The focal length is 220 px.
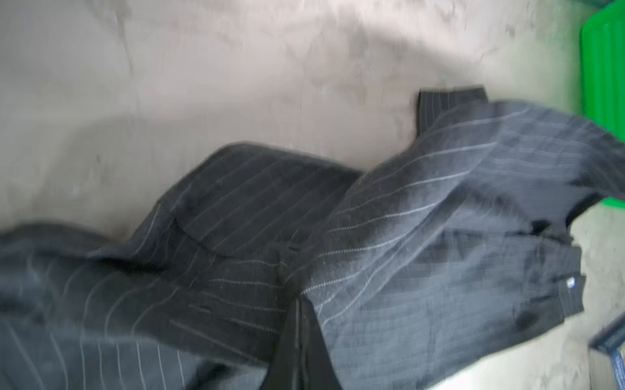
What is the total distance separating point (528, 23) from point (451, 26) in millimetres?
172

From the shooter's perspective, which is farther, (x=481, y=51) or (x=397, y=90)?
(x=481, y=51)

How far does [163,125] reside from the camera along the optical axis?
17.4 centimetres

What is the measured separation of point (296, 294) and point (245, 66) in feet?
0.593

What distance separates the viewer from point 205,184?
0.183 m

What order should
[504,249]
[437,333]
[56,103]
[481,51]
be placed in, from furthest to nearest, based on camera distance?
1. [481,51]
2. [504,249]
3. [437,333]
4. [56,103]

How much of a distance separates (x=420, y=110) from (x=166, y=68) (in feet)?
0.853

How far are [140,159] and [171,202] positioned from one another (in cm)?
3.8

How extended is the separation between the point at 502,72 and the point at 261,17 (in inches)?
13.54

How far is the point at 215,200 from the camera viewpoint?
0.185 metres

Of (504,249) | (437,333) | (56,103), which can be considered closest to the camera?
(56,103)

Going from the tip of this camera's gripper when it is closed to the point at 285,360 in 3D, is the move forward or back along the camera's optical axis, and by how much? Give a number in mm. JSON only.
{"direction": "back", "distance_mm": 30}

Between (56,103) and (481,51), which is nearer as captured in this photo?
(56,103)

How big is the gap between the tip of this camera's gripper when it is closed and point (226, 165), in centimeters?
13.3

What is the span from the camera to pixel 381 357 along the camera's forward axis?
0.217m

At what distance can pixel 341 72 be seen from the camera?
0.226 meters

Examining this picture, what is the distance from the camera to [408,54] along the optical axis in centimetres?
25.5

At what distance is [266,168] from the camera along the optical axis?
0.652ft

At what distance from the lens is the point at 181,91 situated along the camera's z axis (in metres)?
0.178

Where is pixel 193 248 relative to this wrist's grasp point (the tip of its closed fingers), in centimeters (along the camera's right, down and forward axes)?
(-8.4, -0.6, 8.2)

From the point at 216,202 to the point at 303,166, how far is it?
3.31 inches

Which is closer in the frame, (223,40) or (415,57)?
(223,40)

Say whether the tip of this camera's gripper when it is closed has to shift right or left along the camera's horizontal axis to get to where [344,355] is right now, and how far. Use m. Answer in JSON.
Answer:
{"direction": "right", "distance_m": 0.043}

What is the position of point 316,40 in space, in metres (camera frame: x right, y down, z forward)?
(0.017, -0.138, 0.217)

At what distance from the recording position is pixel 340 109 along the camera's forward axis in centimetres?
22.6

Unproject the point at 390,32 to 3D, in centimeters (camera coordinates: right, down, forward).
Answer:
(10.2, -16.5, 24.7)

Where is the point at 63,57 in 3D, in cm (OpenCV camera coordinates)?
(-16.7, -8.7, 15.4)
